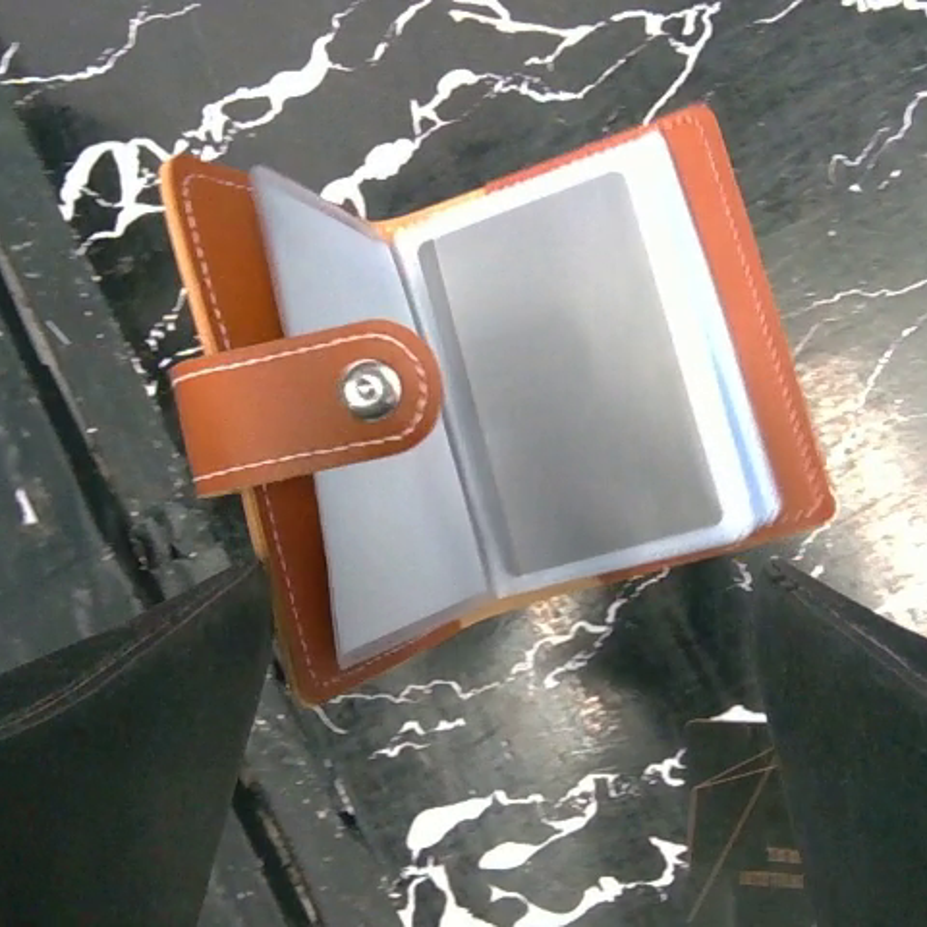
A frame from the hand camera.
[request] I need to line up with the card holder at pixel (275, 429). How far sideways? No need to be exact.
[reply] 4 centimetres left
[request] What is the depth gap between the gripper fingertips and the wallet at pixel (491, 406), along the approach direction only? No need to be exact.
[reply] 6 centimetres
